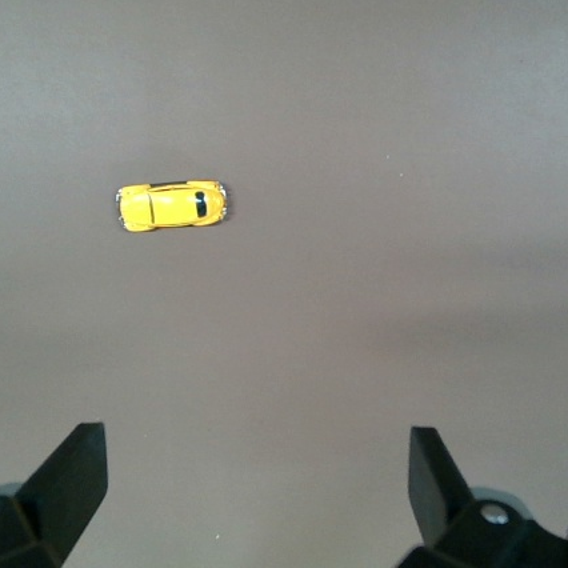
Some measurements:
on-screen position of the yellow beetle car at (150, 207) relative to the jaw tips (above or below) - Above.
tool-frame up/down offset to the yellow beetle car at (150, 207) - Up: 61 millimeters.
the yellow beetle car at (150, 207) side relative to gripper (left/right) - Left.
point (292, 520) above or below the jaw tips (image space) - Below.
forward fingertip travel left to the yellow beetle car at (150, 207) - 361 millimeters.
